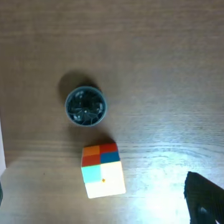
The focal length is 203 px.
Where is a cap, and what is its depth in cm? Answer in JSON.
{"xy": [86, 107], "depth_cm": 25.2}
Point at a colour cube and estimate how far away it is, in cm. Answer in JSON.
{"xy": [103, 169], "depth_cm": 25.3}
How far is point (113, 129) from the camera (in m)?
0.29
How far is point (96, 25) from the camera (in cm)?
24.5
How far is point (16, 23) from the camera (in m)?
0.25
